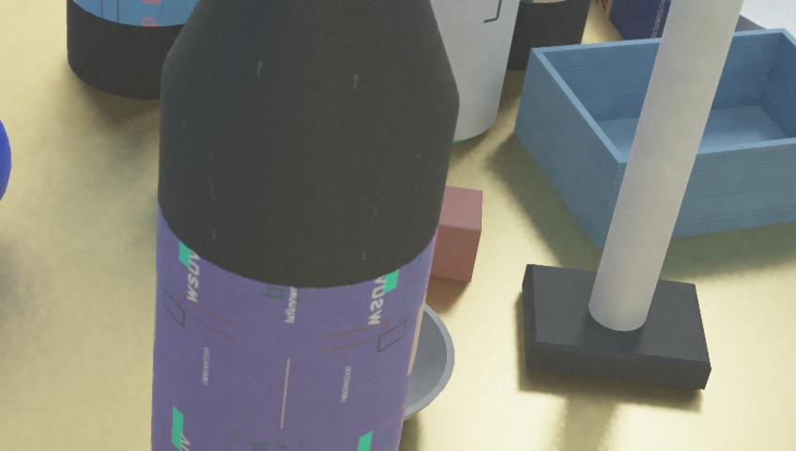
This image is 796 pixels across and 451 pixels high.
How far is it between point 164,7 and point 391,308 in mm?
319

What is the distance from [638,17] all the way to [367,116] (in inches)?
18.01

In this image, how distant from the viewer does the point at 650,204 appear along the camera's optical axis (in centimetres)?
53.0

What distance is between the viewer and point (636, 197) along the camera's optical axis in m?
0.531

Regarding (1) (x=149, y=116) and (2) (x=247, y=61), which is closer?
(2) (x=247, y=61)

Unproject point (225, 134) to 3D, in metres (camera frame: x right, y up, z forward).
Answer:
(-0.040, 0.021, 0.337)

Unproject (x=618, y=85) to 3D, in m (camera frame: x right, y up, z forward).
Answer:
(0.107, 0.068, 0.699)

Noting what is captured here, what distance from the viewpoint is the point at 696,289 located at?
0.598 metres

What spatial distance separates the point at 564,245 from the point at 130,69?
21.8 centimetres

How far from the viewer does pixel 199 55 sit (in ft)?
1.121

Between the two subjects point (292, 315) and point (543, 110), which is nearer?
point (292, 315)

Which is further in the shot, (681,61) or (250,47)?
(681,61)

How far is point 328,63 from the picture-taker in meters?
0.329

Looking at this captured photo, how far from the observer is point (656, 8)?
2.441 ft

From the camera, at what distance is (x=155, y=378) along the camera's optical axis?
412 millimetres

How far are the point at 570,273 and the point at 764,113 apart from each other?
0.200m

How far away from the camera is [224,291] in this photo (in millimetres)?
363
